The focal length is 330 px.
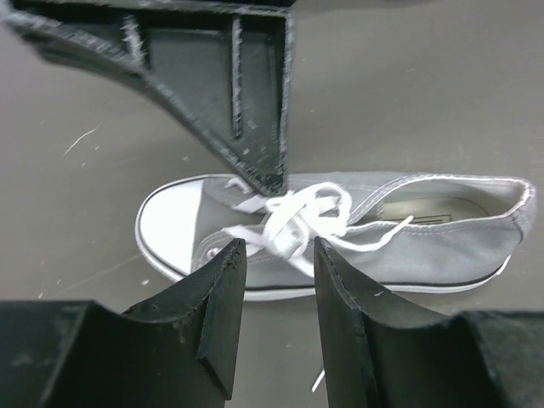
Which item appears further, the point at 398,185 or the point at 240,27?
the point at 398,185

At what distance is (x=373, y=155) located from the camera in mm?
261

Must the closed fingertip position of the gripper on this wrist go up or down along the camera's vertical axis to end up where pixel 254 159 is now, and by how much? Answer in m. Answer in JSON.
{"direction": "up", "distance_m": 0.040}

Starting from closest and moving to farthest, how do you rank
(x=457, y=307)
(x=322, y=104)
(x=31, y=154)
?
(x=457, y=307) < (x=322, y=104) < (x=31, y=154)

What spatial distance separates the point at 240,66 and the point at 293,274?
13.1cm

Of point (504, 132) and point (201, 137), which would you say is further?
point (504, 132)

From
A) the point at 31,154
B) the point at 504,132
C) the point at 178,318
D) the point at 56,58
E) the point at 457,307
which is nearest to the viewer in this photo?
the point at 178,318

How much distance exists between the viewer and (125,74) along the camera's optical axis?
13.1 centimetres

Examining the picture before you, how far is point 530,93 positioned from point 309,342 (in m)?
0.245

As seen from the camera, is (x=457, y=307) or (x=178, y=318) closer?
(x=178, y=318)

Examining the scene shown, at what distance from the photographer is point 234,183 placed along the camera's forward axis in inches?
8.85

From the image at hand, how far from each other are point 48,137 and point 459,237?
40.4cm

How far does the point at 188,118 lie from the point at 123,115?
24.6 centimetres

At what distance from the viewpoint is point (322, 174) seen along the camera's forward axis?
0.660 ft

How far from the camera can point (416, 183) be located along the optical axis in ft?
0.599

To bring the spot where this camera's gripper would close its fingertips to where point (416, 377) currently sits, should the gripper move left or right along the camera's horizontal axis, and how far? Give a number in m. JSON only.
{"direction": "right", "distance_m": 0.018}

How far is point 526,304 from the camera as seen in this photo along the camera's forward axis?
205 mm

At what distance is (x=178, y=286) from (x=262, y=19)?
0.362 ft

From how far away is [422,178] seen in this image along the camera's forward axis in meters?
0.180

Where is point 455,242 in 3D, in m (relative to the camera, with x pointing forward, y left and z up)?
(0.183, -0.099, -0.021)

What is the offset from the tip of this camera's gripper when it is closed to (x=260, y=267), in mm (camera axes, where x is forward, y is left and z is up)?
(72, 11, -23)

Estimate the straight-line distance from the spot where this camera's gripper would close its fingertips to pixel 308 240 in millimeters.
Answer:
24

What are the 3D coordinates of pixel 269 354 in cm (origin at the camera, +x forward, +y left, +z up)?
(23.2, 0.5, -10.5)

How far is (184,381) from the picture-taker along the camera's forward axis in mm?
64

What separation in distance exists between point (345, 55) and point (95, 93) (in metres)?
0.270

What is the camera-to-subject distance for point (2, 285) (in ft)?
1.019

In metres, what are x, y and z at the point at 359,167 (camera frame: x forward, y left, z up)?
(0.261, -0.065, 0.029)
